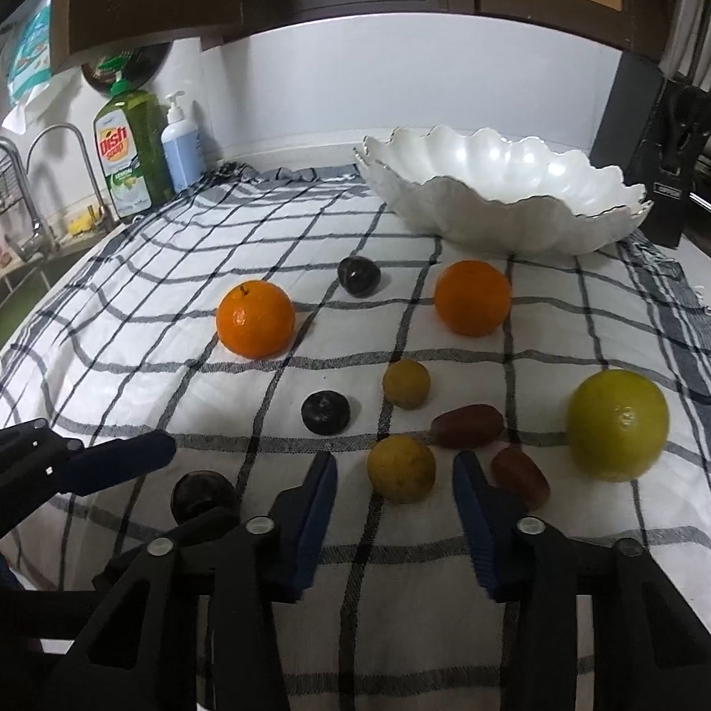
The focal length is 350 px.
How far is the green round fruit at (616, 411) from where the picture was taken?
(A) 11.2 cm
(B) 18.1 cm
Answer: A
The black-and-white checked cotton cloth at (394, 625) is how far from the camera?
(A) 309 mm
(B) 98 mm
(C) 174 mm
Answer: B
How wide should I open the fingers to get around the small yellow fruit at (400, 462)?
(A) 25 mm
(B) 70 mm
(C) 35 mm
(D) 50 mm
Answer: A
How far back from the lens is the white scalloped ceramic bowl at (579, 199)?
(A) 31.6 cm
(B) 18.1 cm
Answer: A
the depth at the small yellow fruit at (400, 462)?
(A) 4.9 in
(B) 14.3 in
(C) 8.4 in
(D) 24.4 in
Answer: A
